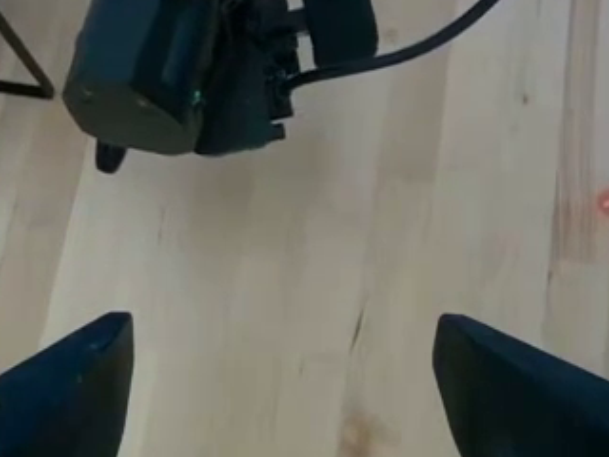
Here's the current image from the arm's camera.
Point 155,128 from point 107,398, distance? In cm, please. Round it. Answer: 19
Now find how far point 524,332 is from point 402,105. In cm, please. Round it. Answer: 20
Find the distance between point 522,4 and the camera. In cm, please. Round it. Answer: 56
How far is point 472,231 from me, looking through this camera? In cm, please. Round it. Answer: 50
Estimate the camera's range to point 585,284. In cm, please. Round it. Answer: 50
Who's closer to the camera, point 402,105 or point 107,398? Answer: point 107,398
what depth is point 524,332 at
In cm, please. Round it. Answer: 49
